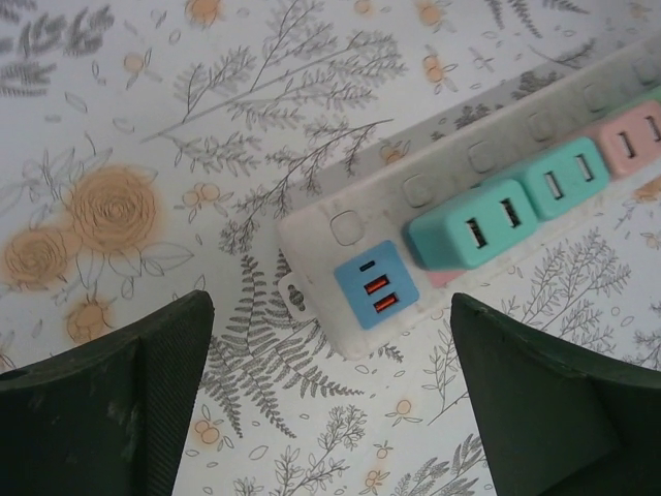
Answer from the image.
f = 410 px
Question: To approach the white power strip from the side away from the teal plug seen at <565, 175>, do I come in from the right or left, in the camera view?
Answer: left

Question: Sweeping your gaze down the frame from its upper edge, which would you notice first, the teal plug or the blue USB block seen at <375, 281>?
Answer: the teal plug

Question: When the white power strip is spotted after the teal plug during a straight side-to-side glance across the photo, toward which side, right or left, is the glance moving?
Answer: left

